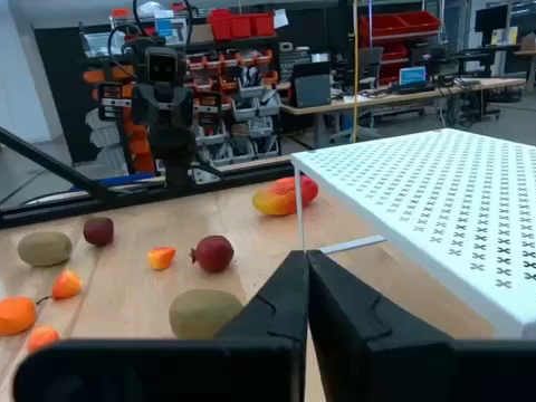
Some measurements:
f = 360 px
* **fingertip plane to the red fruit at x=213, y=252:** 30.5 centimetres
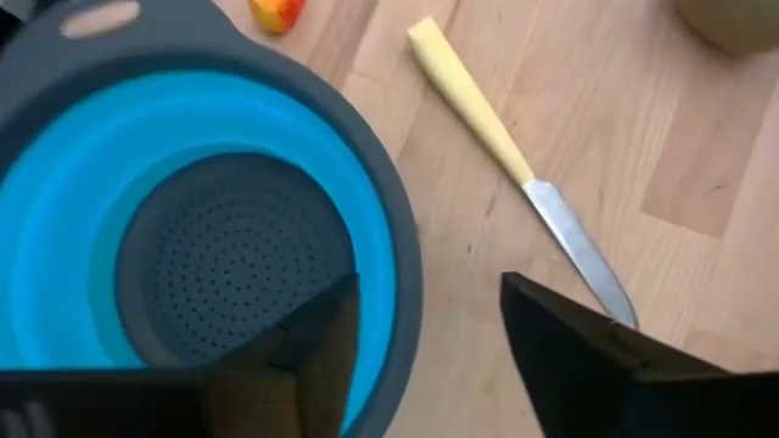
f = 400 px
* **fingertip plane to the knife at x=436, y=56:** 14.5 centimetres
